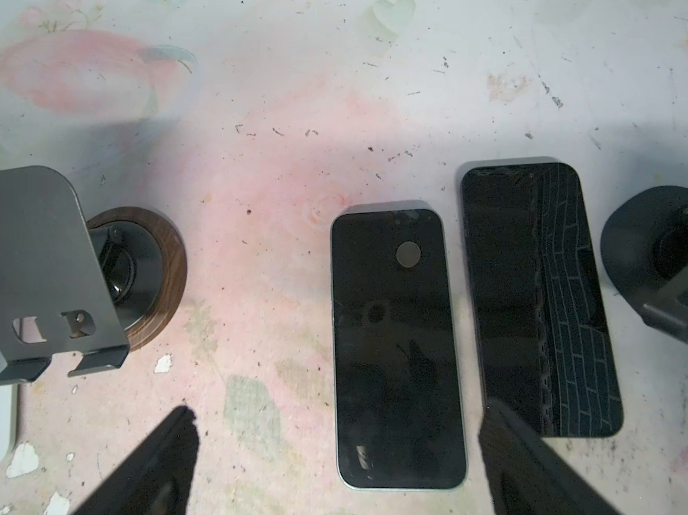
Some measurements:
### If you were moving the wooden coaster at (158, 316) instead, would you move it left or right, as the camera sees it, to put it dead centre?
right

### Would the wooden coaster at (158, 316) be cut away before the middle if you cropped the photo bit by bit from its right side?
no

